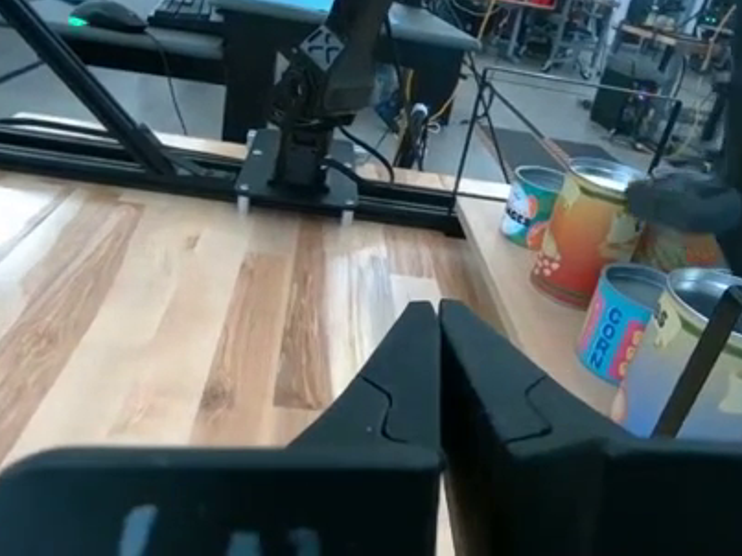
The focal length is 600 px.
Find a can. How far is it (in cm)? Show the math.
Pixel: (630, 288)
Endpoints: (597, 376), (638, 265)
Size in pixels = √((638 − 597)² + (376 − 265)²) = 118 px
True size ≈ 7.9 cm
Depth = focal length × true size / size in pixels = 600 × 7.9 / 118 = 40.2 cm
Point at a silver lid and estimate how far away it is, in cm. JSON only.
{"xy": [610, 175], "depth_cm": 44.0}
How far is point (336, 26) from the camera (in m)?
0.555
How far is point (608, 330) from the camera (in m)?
0.375
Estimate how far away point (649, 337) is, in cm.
30.9
